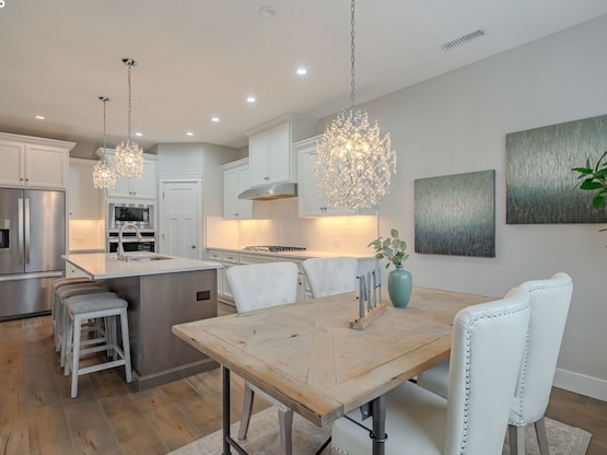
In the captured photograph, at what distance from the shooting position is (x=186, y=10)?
236cm

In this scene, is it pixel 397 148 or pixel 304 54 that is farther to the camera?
pixel 397 148

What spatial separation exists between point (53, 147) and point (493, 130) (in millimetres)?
5753

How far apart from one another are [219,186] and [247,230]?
95 centimetres

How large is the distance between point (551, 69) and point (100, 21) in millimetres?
3448

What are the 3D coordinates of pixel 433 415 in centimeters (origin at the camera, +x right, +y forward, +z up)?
(51, 134, -74)

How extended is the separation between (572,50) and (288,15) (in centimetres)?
217

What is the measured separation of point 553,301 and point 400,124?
2695 millimetres

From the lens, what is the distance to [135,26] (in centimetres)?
254

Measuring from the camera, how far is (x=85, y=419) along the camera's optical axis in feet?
7.45

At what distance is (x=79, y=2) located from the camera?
2280 millimetres

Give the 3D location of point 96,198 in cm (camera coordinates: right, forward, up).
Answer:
(-349, 576, 49)

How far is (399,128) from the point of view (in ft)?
12.2

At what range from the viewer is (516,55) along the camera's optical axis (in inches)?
112

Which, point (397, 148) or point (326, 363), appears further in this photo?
point (397, 148)

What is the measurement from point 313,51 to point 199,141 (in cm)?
361

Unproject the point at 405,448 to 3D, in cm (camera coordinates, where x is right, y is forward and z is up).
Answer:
(35, 117, -76)

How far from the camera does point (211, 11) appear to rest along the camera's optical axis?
2375 millimetres

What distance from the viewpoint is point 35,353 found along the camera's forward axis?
3.43 m

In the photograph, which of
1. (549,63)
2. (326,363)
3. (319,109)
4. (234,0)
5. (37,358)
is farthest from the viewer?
(319,109)

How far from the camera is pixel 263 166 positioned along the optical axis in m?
4.98

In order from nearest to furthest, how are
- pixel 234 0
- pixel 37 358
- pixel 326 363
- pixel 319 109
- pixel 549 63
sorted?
pixel 326 363 → pixel 234 0 → pixel 549 63 → pixel 37 358 → pixel 319 109

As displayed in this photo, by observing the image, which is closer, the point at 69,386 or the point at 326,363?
the point at 326,363
